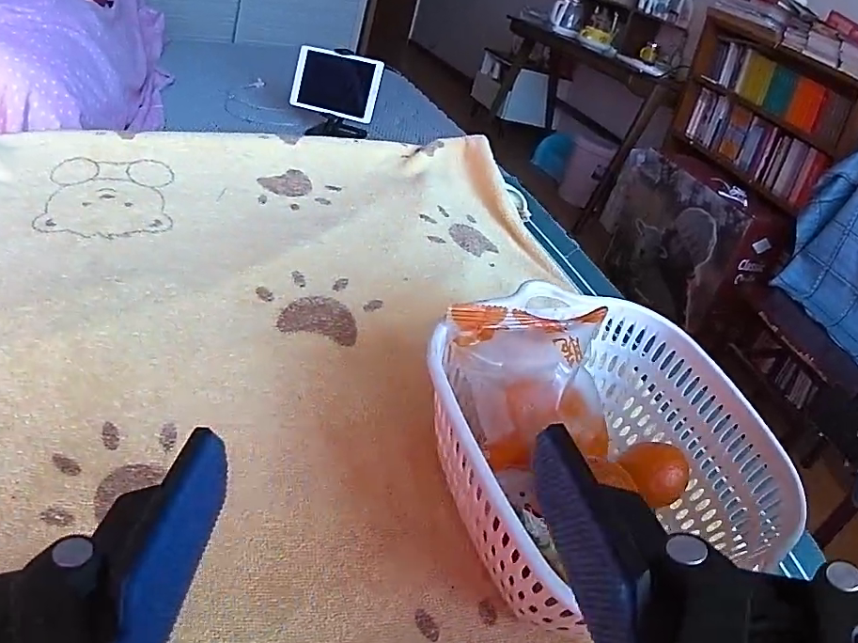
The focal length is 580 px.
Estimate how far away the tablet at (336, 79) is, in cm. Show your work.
True size ≈ 17.4 cm
Endpoints: (328, 115), (343, 51)
Size in pixels = √((343 - 328)² + (115 - 51)²) = 66 px
Distance from the camera = focal length × true size / size in pixels = 580 × 17.4 / 66 = 152.9 cm
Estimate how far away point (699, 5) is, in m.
2.158
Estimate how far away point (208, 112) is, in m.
1.544
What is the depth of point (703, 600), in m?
0.061
